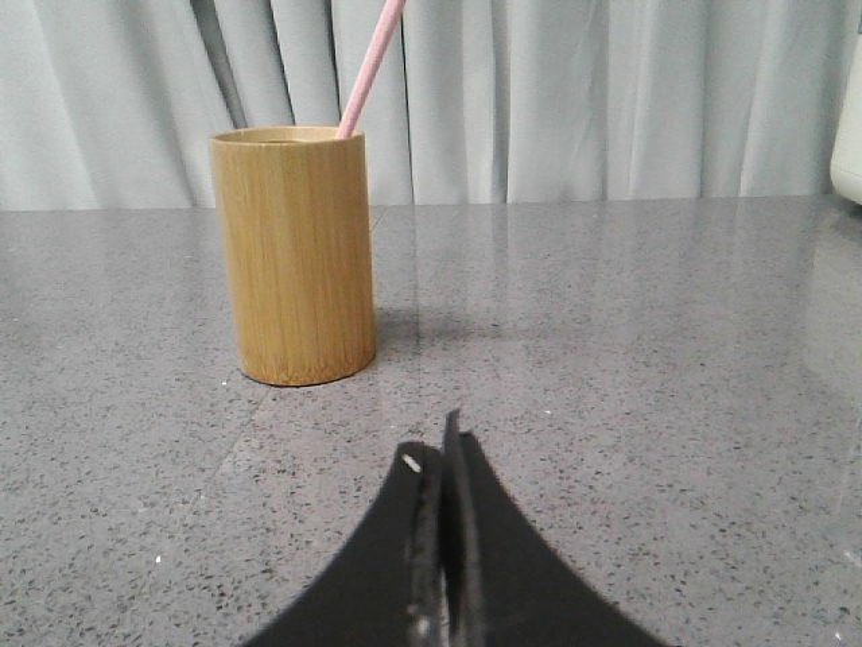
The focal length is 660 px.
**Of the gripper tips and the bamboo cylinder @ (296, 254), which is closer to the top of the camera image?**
the bamboo cylinder @ (296, 254)

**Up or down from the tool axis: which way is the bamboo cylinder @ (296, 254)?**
down

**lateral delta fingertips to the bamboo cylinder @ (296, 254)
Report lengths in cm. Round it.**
left: 7cm

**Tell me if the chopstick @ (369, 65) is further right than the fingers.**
no

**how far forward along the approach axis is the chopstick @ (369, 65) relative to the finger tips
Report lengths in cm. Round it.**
24cm

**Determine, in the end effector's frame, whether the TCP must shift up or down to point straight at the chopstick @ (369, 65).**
up

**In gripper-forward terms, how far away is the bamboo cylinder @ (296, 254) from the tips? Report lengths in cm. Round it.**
23cm

